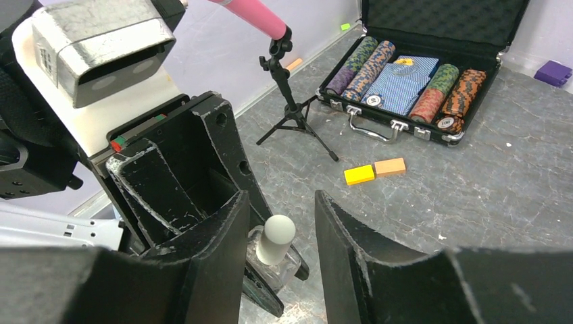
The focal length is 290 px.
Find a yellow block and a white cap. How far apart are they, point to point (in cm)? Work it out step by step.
Yellow block: at (359, 175), depth ≈ 53.0 cm
White cap: at (279, 231), depth ≈ 13.6 cm
Offset across the image ≈ 13.7 cm
Depth offset = 53.0 - 13.6 = 39.4 cm
Straight-line distance = √(offset across the image² + depth offset²) = √(13.7² + 39.4²) = 41.7 cm
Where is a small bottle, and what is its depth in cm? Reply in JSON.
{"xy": [271, 256], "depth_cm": 14.8}
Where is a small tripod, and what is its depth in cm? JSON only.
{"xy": [281, 45], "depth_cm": 47.2}
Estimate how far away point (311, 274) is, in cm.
47.5
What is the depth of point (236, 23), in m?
0.663
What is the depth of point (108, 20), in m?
0.103
